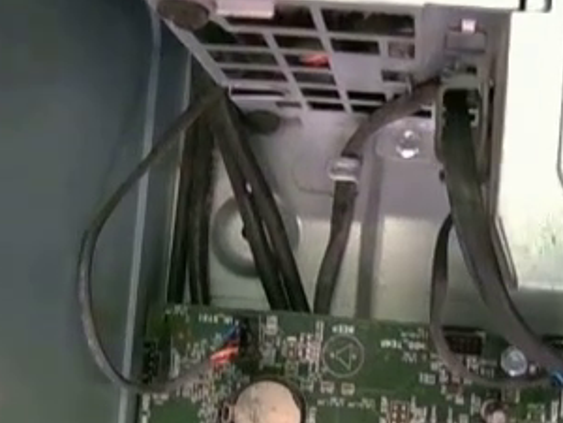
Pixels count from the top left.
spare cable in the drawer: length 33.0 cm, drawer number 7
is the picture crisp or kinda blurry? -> it's a bit soft and blurry, so fine details like the small print are hard to read.
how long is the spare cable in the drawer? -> 33.0 cm
What distance separates the coin battery at (267, 418) from the camera? Answer in a sentence. -> From the lens, the coin battery at (267, 418) is about 214 mm away.
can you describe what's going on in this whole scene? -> it looks like the inside of an electronics case, probably a computer, with a green circuit board along the bottom. several dark cables run down from a metal frame with openings in it toward the board. a round silver coin battery sits on the board near the bottom edge.
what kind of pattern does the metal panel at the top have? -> it has a grid of rectangular cutouts.
